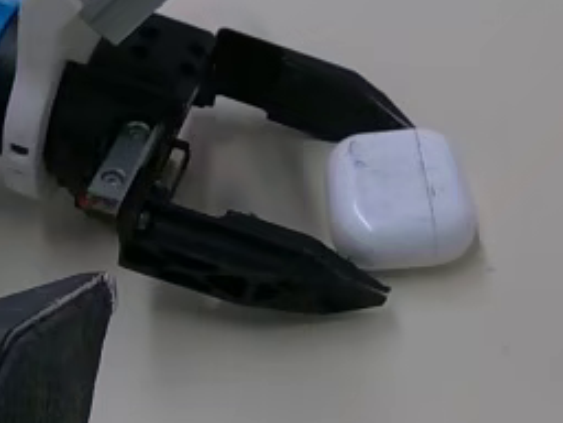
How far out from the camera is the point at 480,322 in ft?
0.85

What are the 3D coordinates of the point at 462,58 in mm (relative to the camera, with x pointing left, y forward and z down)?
(-73, 341, -62)

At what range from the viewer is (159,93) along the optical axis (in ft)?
0.87

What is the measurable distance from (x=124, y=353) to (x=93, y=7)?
102 mm

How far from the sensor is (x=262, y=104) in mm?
314

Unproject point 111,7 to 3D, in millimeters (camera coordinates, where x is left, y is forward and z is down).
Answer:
(48, 244, -57)

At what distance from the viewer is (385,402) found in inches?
9.62

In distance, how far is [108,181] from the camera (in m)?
0.26

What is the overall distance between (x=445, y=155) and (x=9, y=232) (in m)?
0.15

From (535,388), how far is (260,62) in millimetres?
146

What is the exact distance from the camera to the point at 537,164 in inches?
11.77

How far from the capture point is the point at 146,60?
0.899 ft

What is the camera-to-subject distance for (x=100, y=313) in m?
0.10

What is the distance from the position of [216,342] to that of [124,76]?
8.5cm

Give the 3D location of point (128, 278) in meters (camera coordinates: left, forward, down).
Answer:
(0.049, 0.283, 0.021)

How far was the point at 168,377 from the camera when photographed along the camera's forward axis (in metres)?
0.26

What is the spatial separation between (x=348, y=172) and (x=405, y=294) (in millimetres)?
47

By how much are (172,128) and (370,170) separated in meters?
0.07
